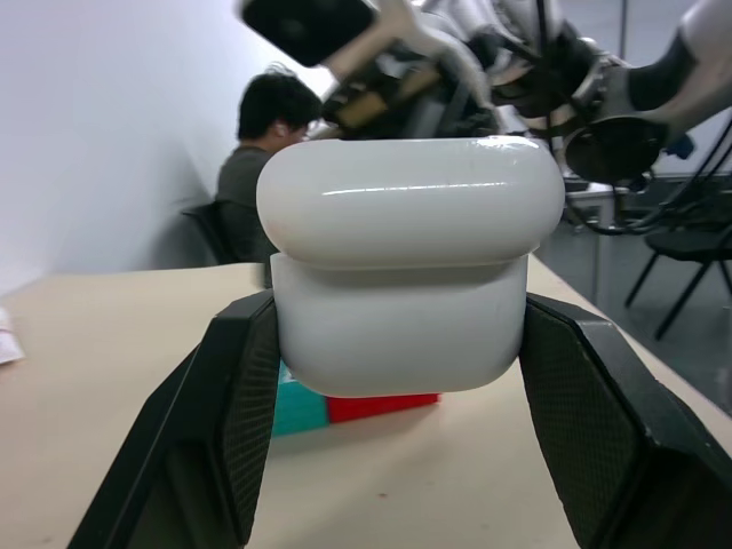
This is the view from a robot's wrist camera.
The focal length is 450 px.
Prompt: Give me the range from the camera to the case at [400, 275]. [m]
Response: 0.084 metres

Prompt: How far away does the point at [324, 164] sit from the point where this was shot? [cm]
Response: 7.9 centimetres

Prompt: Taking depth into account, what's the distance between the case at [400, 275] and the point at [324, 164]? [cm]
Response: 2.4 centimetres

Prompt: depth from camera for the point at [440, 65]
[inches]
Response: 6.9 inches

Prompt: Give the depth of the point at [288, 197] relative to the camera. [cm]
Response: 7.8 centimetres

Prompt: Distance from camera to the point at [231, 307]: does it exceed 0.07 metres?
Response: yes

